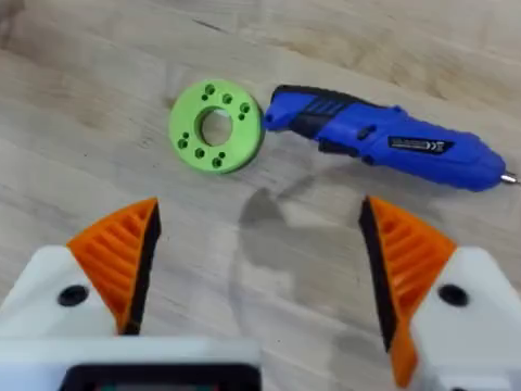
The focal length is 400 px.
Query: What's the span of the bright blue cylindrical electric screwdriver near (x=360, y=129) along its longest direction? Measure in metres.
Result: Around 0.198 metres long.
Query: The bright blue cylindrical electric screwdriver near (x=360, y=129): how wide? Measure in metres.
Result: Somewhere near 0.048 metres.
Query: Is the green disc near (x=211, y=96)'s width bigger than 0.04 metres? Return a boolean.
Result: true
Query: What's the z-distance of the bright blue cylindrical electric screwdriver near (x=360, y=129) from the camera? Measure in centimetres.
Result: The bright blue cylindrical electric screwdriver near (x=360, y=129) sits about 33.2 centimetres away.
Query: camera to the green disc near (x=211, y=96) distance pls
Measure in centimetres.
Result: 37.3 centimetres, roughly.
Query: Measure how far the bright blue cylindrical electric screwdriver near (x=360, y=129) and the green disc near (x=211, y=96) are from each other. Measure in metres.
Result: They're about 0.141 metres apart.
